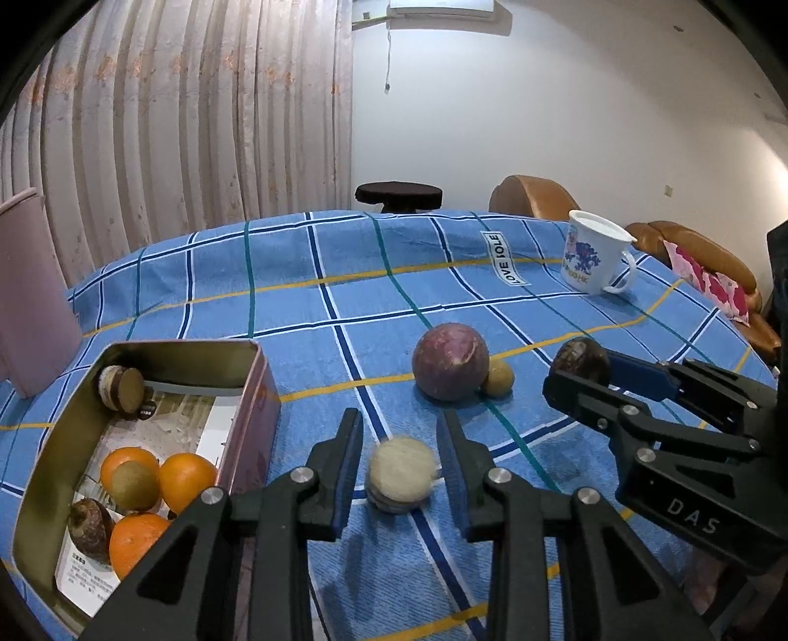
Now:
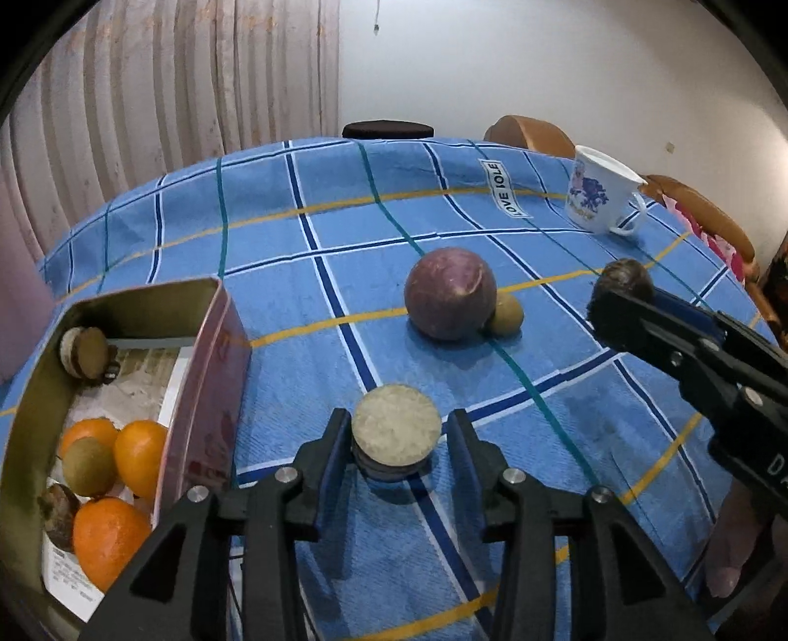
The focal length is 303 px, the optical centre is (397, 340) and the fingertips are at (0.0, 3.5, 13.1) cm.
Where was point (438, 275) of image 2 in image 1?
[439, 348]
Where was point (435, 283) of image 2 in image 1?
[437, 354]
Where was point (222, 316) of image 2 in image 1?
[261, 375]
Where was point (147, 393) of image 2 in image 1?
[184, 432]
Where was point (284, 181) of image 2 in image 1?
[306, 251]
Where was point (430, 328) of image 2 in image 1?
[433, 391]
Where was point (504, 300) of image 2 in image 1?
[498, 365]
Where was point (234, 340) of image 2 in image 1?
[268, 395]
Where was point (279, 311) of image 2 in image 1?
[304, 372]
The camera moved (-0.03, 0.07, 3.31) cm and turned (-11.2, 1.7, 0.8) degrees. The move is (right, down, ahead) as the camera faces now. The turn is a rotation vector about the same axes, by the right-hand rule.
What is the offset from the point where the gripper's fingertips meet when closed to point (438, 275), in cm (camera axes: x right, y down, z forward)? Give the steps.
Match in image 1: (439, 348)
Lens distortion: small
Without the rotation = (439, 348) rotated by (11.2, -1.7, -0.8) degrees = (430, 288)
Shift in y = 288 − 275 = 13 px
Pixels from centre = 288 − 340 = -52 px
Depth = (focal length × move down − pixels from centre × move ahead) / shift = (303 × 0.07 − (-52) × 3.31) / 13 = (21.21 − (-172.12)) / 13 = 193.33 / 13 = 14.9 cm
Right of the camera = (x − centre x) × depth / focal length = (438 − 397) × 14.9 / 303 = 2.0 cm
Down from the camera = (y − centre y) × depth / focal length = (275 − 340) × 14.9 / 303 = -3.2 cm
From the fingertips = (right, down, depth) − fingertips = (2.0, -3.2, 14.9) − (0.0, 3.5, 13.1) = (2.0, -6.7, 1.8) cm
If I closed now, would that point be between the fingertips? no
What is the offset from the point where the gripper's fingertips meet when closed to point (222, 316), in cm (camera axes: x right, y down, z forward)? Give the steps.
Match in image 1: (261, 375)
Lens distortion: too large to triangulate
Estimated depth ≈ 12.3 cm
Right of the camera ≈ -8.0 cm
Down from the camera ≈ -1.1 cm
From the fingertips = (right, down, depth) − fingertips = (-8.0, -1.1, 12.3) − (0.0, 3.5, 13.1) = (-8.0, -4.6, -0.8) cm
If I closed now, would that point be between the fingertips? no
